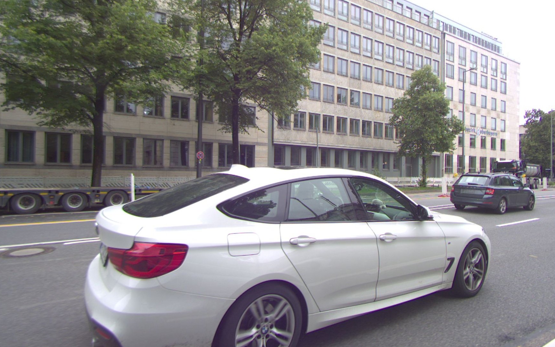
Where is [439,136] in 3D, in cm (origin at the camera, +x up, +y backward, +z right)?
(345, -3084, 1589)

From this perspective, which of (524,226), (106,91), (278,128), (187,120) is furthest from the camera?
(278,128)

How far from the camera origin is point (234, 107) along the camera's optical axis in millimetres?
19933

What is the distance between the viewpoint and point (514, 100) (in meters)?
53.9

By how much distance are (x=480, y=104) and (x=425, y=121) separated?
25937 mm

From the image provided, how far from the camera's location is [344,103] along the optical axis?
33628 mm

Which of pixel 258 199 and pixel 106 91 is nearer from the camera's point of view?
pixel 258 199

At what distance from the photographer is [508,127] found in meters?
52.6

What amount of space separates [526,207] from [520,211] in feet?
5.77

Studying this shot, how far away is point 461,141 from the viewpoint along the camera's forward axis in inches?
1605

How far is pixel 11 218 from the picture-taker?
32.3 feet

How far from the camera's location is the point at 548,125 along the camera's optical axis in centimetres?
6946

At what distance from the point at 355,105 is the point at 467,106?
2286cm

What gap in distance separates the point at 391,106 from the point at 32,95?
30375 millimetres

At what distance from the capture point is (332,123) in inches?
1292

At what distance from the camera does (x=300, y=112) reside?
31335mm

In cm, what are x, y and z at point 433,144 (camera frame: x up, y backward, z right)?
(268, -3062, 1526)

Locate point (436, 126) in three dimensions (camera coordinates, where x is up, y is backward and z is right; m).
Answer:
(4.18, -29.21, 14.84)

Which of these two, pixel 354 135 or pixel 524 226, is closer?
pixel 524 226

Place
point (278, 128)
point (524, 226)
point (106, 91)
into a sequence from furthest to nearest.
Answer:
point (278, 128) > point (106, 91) > point (524, 226)

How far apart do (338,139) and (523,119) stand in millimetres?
64564

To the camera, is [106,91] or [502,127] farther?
[502,127]

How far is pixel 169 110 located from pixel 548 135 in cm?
8111
